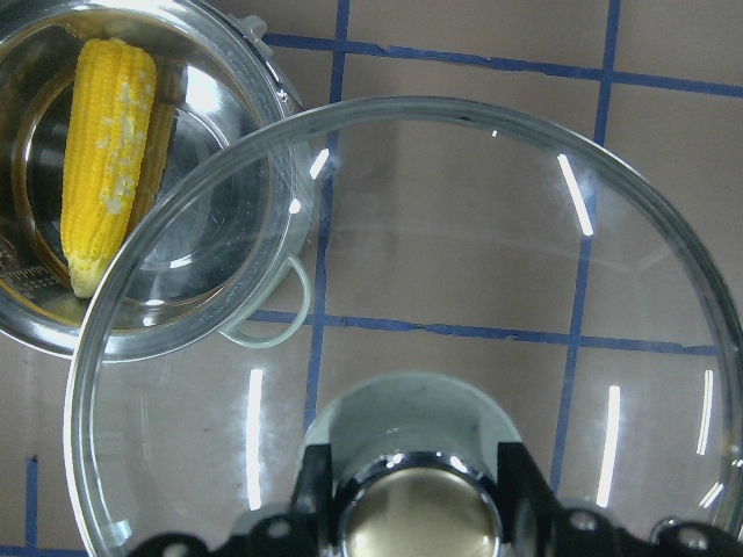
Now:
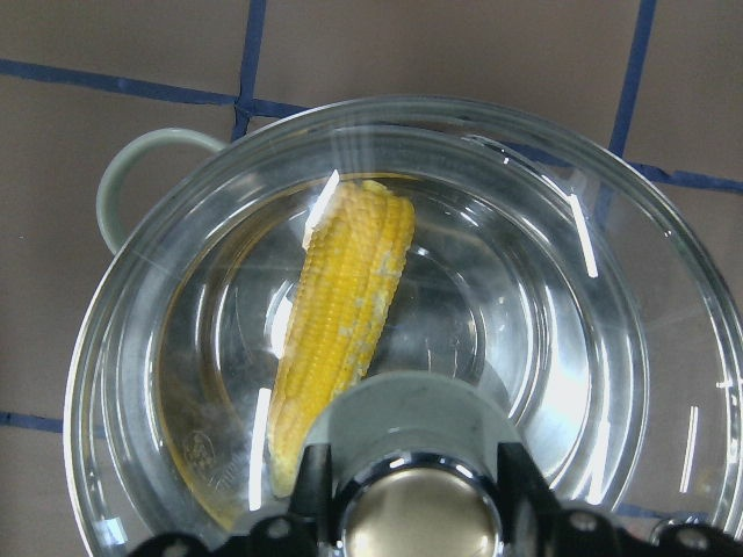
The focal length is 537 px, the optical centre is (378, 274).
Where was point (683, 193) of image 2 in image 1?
[396, 63]
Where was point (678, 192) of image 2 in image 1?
[392, 62]
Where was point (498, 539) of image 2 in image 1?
moved
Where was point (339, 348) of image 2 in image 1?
[98, 159]
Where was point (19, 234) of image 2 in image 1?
out of view
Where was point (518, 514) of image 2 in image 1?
on the gripper
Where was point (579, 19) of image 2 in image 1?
out of view
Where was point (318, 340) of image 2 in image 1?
[82, 153]
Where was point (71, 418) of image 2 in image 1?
out of view
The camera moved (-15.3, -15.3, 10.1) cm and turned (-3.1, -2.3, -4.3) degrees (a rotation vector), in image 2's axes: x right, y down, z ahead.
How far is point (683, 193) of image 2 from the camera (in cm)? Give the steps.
Same point in image 1: (396, 63)
Lens distortion: small
With the camera's turn undone = (396, 63) rotated by (3.1, 2.3, 4.3) degrees = (436, 31)
Disparity in x = 436 - 683 = -247 px
Pixels from centre = 436 - 378 = 58 px
Depth = (focal length * move right - pixels from centre * move ahead) / disparity = (537 * (-15.3) - 58 * 10.1) / (-247) = (-8216.1 - 585.8) / (-247) = -8801.9 / (-247) = 35.6 cm
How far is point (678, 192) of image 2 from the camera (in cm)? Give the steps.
Same point in image 1: (392, 62)
Lens distortion: small
With the camera's turn undone = (392, 62) rotated by (3.1, 2.3, 4.3) degrees = (432, 30)
Disparity in x = 432 - 678 = -246 px
Pixels from centre = 432 - 378 = 54 px
Depth = (focal length * move right - pixels from centre * move ahead) / disparity = (537 * (-15.3) - 54 * 10.1) / (-246) = (-8216.1 - 545.4) / (-246) = -8761.5 / (-246) = 35.6 cm
